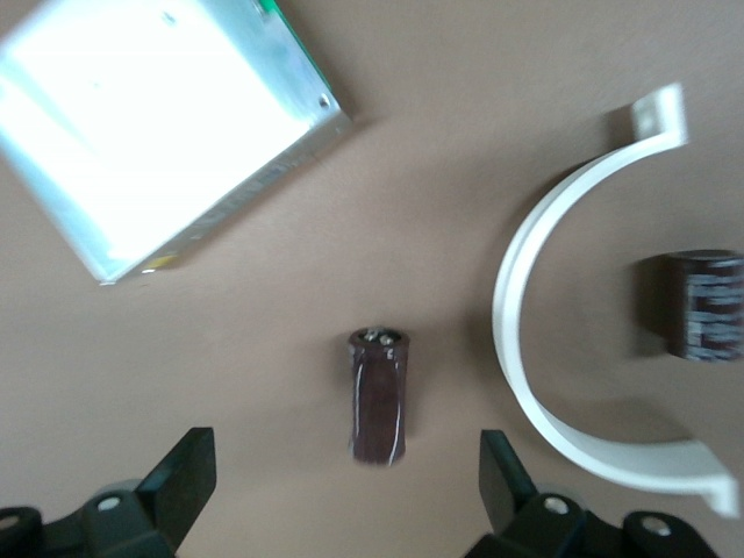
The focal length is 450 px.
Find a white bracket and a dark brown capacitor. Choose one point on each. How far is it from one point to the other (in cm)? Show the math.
White bracket: at (508, 316), depth ≈ 20.2 cm
Dark brown capacitor: at (380, 396), depth ≈ 21.5 cm
Difference in the image plane ≈ 6.9 cm
Depth difference = 21.5 − 20.2 = 1.3 cm
Distance = √(difference in the image plane² + depth difference²) = √(6.9² + 1.3²) = 7.0 cm
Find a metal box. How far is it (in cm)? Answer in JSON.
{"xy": [152, 129], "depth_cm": 18.4}
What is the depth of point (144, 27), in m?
0.18
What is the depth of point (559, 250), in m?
0.22
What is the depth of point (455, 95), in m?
0.21
